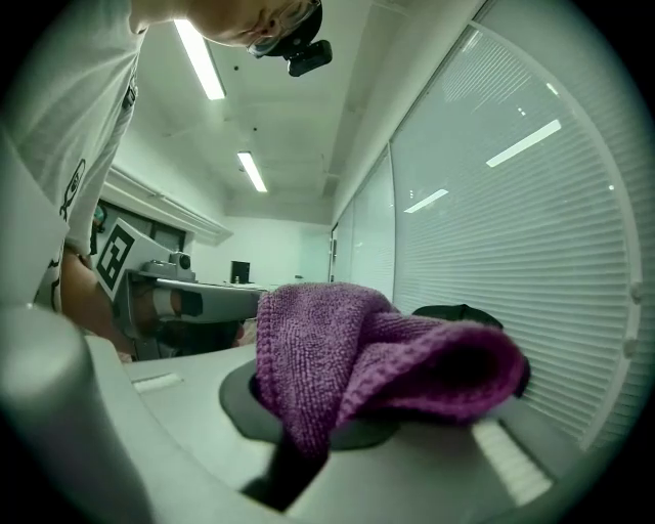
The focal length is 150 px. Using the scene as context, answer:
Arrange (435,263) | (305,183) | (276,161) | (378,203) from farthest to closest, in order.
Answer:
(305,183) → (276,161) → (378,203) → (435,263)

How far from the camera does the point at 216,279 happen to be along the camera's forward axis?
382.0cm

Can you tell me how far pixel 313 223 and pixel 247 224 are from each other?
1.920m

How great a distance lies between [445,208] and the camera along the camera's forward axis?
2.032ft

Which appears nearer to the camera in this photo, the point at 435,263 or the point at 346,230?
the point at 435,263

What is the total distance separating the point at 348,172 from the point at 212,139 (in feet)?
8.856

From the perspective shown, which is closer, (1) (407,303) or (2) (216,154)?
(1) (407,303)

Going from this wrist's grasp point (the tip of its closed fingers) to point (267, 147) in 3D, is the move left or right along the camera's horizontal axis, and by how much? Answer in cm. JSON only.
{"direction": "left", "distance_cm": 111.0}

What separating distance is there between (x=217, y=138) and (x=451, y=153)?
138.34 inches

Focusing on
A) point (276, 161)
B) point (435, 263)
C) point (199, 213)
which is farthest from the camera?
point (276, 161)

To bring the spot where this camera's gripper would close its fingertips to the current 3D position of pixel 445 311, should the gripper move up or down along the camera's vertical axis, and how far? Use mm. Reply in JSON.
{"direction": "down", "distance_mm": 133}

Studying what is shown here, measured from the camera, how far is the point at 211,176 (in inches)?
121.02

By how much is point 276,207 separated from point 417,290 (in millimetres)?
4283

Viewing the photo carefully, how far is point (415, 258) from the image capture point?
2.758 ft

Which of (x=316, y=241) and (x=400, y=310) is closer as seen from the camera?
(x=400, y=310)

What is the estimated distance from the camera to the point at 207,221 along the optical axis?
2.912 m

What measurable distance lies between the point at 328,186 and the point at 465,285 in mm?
4050

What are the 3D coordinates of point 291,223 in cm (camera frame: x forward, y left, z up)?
(426.4, 95.9, 94.1)

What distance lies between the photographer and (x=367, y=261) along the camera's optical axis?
1.572 m

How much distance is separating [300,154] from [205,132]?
188.6 cm

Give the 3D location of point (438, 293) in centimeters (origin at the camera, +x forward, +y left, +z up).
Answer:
(63.5, -54.5, -17.5)

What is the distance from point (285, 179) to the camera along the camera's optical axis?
368.2cm

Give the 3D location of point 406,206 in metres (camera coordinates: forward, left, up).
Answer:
(0.947, -0.553, 0.343)

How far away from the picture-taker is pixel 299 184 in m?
3.934

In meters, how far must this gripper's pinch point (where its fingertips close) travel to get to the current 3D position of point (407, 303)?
0.941

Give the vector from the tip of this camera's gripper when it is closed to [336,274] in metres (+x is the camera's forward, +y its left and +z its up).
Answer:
(3.044, -0.236, -0.317)

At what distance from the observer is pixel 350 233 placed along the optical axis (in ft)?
7.715
